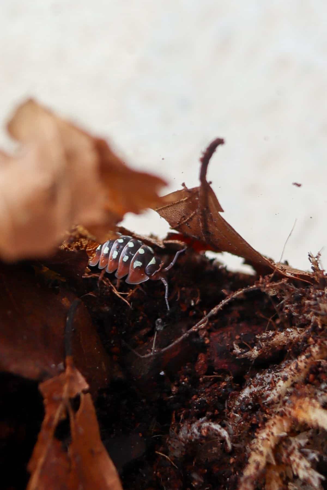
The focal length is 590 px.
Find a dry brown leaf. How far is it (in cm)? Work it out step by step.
Position in the image: (211, 222)
Endpoints: (175, 191), (311, 279)
Apparent size = sqrt((311 - 175)^2 + (279 - 191)^2) = 162 px
Actual size ≈ 3.1 cm
Depth = focal length * actual size / apparent size = 590 * 3.1 / 162 = 11.3 cm
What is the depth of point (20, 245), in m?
0.075
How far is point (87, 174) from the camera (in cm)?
7.6
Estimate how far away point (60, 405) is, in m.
0.087
